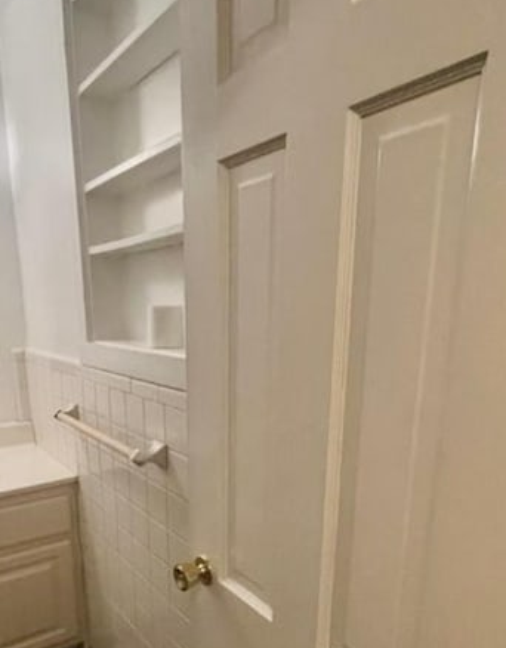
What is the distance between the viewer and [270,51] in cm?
70

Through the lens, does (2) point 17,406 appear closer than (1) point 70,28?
No

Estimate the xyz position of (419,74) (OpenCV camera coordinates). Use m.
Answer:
(0.14, -0.21, 0.54)

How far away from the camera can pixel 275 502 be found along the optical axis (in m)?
0.69

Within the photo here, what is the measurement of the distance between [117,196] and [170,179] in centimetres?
24

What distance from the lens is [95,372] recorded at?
1.44 meters

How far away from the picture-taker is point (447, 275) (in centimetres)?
52

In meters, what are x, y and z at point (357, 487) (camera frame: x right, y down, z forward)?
(0.12, 0.20, 0.60)

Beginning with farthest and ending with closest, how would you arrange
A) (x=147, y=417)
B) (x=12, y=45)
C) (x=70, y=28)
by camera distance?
(x=12, y=45)
(x=70, y=28)
(x=147, y=417)

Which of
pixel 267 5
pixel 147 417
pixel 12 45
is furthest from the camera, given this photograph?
pixel 12 45

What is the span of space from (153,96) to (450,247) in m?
1.11

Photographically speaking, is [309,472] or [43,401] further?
[43,401]

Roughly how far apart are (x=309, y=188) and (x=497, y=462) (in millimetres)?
361

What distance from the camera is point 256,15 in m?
0.73

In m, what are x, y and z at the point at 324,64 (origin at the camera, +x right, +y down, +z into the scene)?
(0.07, -0.26, 0.62)

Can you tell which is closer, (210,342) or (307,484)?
(307,484)

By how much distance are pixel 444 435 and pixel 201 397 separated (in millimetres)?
427

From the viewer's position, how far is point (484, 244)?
49 cm

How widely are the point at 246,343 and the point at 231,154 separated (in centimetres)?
26

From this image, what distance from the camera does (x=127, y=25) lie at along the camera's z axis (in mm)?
1460

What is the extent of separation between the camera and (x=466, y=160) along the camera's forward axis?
519 millimetres

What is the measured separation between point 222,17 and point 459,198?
448 mm

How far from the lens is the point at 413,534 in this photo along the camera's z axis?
540mm
